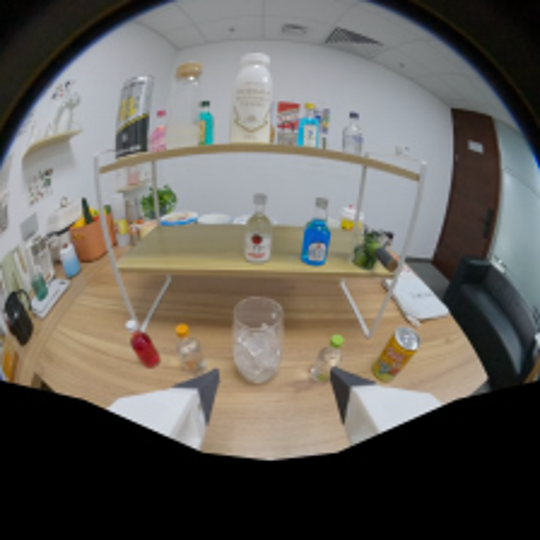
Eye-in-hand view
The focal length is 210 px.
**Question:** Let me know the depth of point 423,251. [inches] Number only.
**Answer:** 94.7

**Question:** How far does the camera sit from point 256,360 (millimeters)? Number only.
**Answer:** 259

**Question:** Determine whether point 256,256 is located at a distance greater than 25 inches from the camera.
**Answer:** No.

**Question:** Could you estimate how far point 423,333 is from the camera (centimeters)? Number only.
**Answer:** 39.0

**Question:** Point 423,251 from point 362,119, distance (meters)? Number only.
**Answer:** 1.962

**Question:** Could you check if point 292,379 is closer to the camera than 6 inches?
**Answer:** No.

